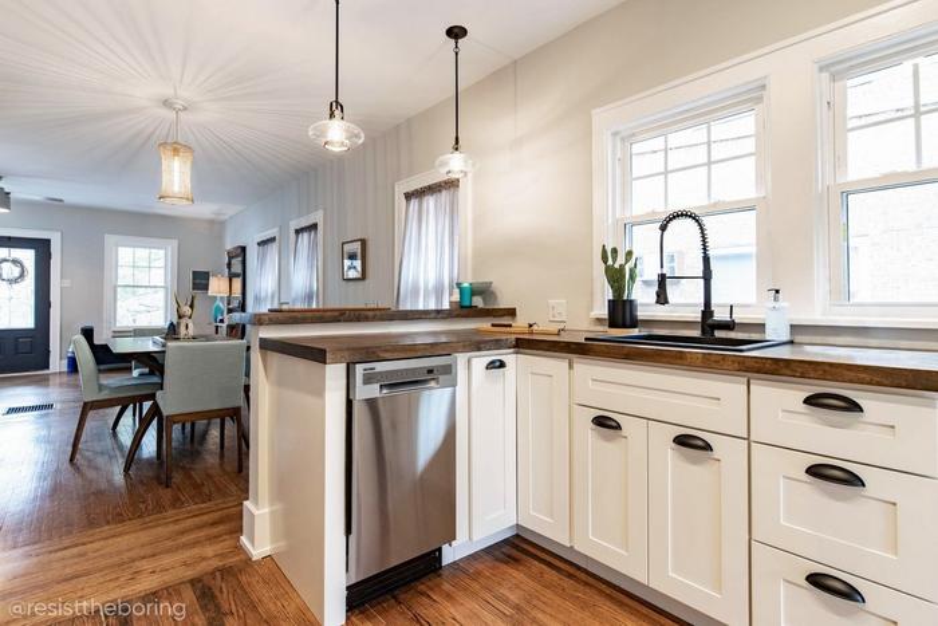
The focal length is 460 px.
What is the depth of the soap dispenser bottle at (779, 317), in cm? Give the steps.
Edges: (777, 288), (777, 341)
Actual size ≈ 20.2 cm
Size in pixels = 341 - 288 = 53 px
Depth = focal length × actual size / size in pixels = 460 × 20.2 / 53 = 175.3 cm
